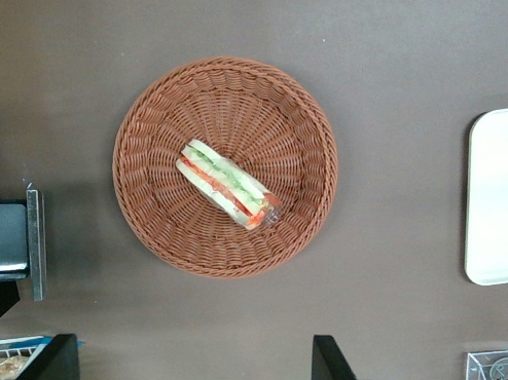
Direction to move the gripper sideways, away from the basket near <153, 218>: right.
The sandwich is, relative to the gripper in this image, on the right.
